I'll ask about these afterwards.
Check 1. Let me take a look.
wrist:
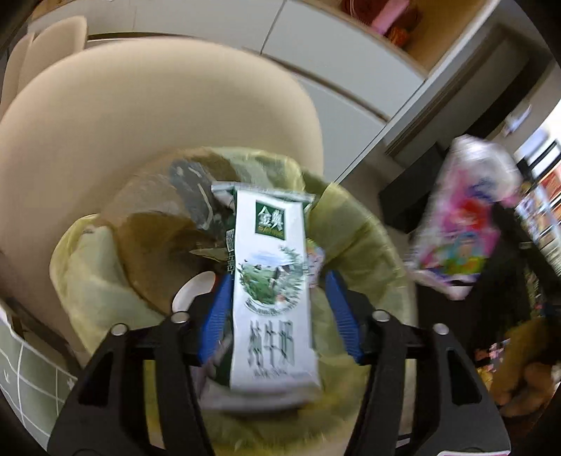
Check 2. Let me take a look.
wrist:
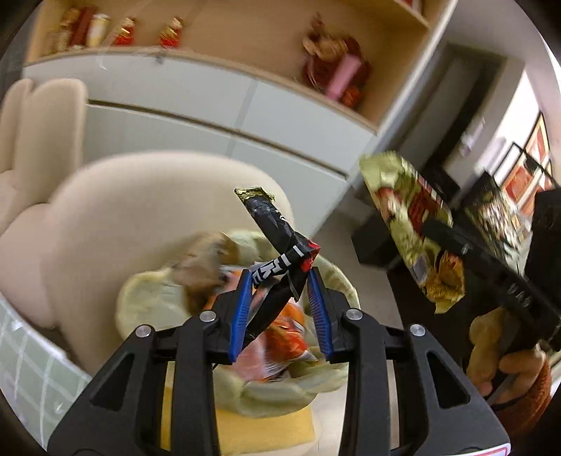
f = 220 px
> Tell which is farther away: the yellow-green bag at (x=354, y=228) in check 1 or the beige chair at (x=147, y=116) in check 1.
yellow-green bag
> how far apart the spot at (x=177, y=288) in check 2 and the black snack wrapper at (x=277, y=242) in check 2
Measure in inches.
5.0
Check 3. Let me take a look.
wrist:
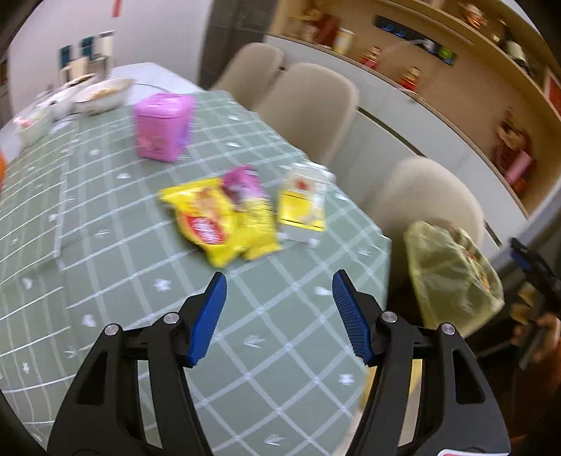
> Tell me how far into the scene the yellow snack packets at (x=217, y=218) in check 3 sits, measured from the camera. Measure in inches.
9.2
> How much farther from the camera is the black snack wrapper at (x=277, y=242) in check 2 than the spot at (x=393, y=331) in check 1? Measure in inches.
2.2
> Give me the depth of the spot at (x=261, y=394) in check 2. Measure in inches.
5.0
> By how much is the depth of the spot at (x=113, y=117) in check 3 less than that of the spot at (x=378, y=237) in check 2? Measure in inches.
47.9
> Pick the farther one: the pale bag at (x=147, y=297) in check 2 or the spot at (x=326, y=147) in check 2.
spot at (x=326, y=147) in check 2
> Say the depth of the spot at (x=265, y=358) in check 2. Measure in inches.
6.9
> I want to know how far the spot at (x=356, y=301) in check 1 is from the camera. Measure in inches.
3.4
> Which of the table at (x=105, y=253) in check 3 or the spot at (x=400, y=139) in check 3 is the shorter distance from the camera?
table at (x=105, y=253) in check 3
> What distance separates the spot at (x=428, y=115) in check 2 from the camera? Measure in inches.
69.2
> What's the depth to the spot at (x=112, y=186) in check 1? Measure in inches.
5.3
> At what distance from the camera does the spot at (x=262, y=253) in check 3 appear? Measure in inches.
9.5
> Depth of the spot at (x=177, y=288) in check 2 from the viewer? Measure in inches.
7.3
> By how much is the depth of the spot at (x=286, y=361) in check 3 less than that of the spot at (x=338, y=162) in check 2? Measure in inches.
20.3
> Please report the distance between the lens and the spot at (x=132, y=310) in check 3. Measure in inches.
6.4
